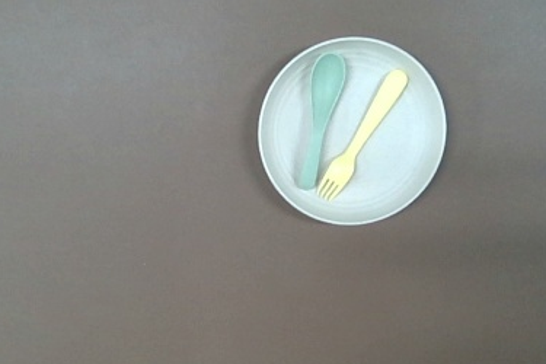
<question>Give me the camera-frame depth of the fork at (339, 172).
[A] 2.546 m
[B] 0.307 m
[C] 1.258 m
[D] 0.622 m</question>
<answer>[D] 0.622 m</answer>
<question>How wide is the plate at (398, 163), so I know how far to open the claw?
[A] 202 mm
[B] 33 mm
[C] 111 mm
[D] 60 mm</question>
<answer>[A] 202 mm</answer>
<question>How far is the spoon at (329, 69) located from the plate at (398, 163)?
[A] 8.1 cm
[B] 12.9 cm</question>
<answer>[B] 12.9 cm</answer>
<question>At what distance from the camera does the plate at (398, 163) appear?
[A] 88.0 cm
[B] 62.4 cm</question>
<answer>[B] 62.4 cm</answer>
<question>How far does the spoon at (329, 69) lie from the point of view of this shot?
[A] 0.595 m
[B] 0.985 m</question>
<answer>[A] 0.595 m</answer>
